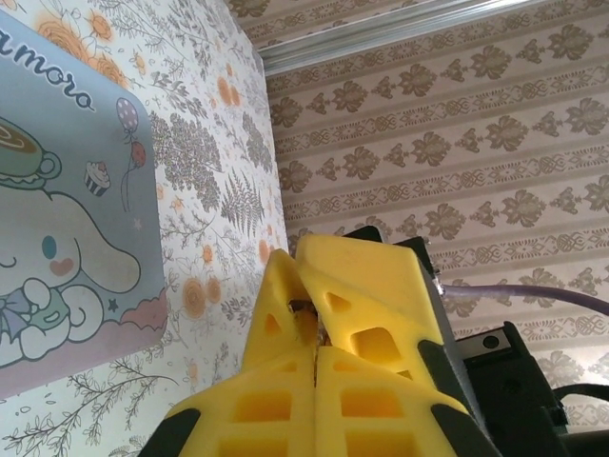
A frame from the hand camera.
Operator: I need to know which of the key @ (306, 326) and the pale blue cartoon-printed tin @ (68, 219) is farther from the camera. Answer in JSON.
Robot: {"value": "pale blue cartoon-printed tin"}
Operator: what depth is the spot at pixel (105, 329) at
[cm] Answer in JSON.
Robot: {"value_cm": 14.8}
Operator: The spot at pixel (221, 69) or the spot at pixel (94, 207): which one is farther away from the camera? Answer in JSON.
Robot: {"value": "spot at pixel (221, 69)"}
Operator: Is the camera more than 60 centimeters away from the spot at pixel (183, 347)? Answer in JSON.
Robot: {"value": false}
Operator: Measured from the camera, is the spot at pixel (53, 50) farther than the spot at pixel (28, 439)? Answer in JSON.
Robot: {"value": false}
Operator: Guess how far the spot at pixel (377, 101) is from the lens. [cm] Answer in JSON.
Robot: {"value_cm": 73.7}
